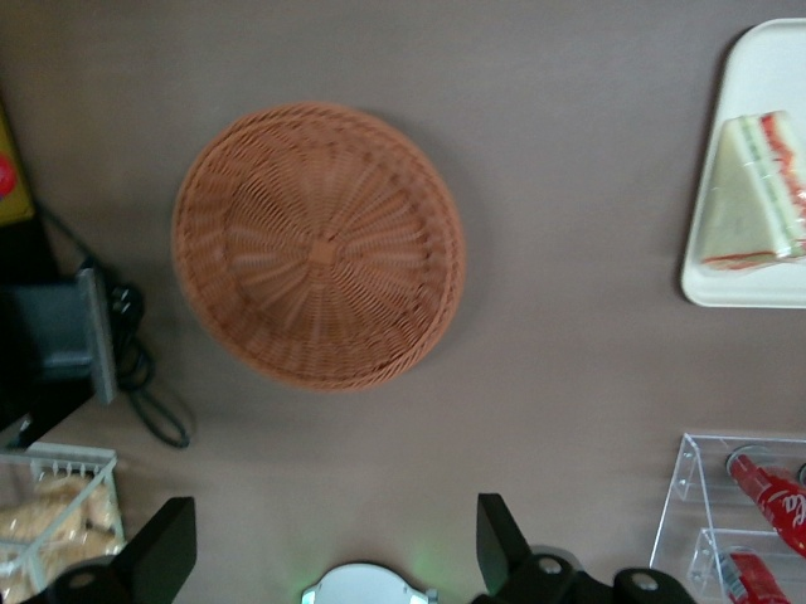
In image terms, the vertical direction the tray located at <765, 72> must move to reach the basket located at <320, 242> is down.
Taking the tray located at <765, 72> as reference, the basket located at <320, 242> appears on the left side in the photo.
